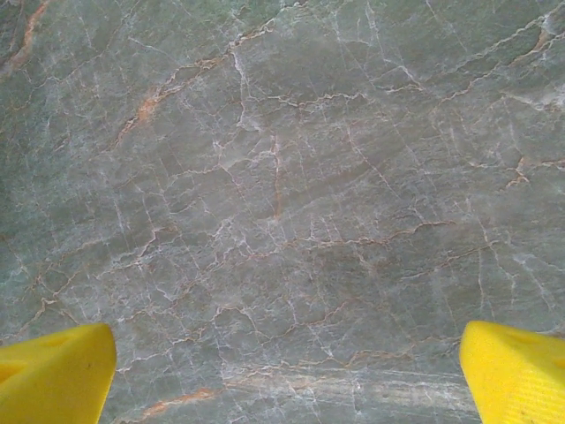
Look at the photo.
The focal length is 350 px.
1. Estimate how far from the lens the spot at pixel (63, 26) is.
A) 22.0 centimeters B) 31.0 centimeters
A)
2. Find the depth of the spot at pixel (192, 262).
A) 19.4 centimeters B) 9.2 centimeters
A)
3. Would you say the spot at pixel (492, 223) lies more than 7 centimeters from where the camera is?
A) Yes B) No
A)
4. Say how far the table at (282, 177) is from the spot at pixel (256, 299).
A) 6.5 centimeters B) 12.4 centimeters
A)
5. Measure the straight-line distance from the spot at pixel (412, 398) to the spot at pixel (492, 223).
A) 14.7 centimeters B) 3.1 centimeters C) 5.2 centimeters D) 8.7 centimeters
D)
6. From where this photo was taken, how far away is the table at (282, 177)?
A) 17.5 centimeters B) 9.6 centimeters
A)
7. From this vantage point, how far off is the spot at pixel (412, 398)?
A) 54.2 centimeters B) 15.8 centimeters C) 29.3 centimeters D) 100.5 centimeters
B)
